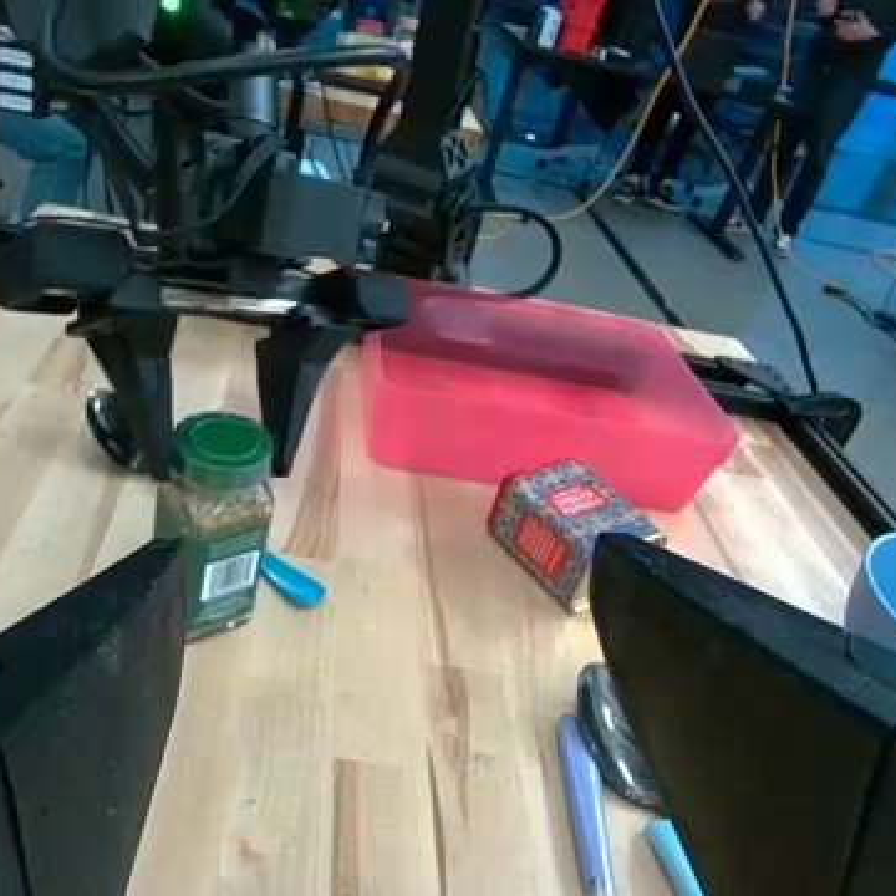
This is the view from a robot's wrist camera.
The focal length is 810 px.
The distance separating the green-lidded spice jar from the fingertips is 24.6 centimeters.
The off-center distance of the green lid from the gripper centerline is 5.8 centimeters left.
